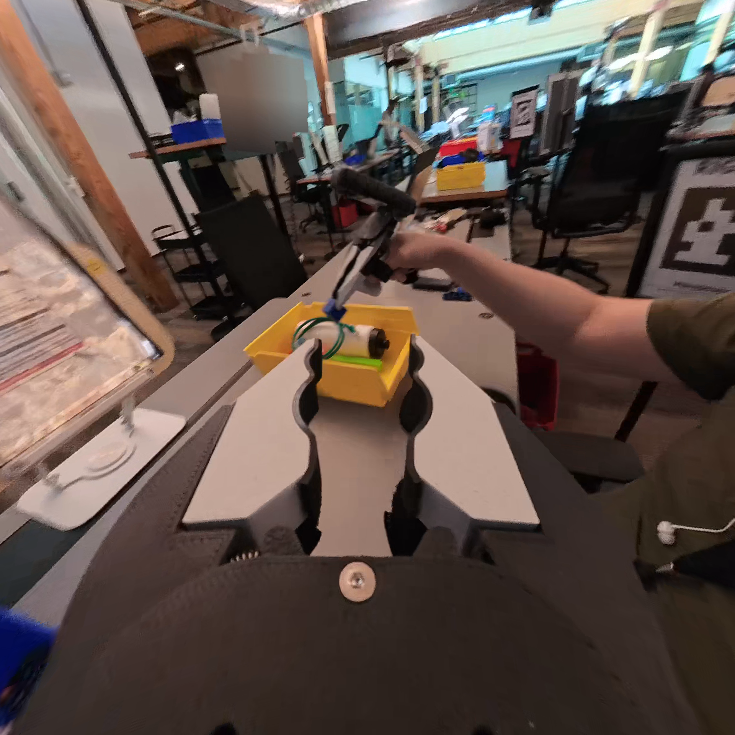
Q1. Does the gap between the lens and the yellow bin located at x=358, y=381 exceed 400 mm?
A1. Yes

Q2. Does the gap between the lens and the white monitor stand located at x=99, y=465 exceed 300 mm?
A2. Yes

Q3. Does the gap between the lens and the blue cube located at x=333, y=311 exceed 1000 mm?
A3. No

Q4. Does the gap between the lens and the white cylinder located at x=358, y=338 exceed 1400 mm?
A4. No

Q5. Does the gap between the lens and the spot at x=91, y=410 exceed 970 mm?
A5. No

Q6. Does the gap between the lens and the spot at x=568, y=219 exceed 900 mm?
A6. Yes

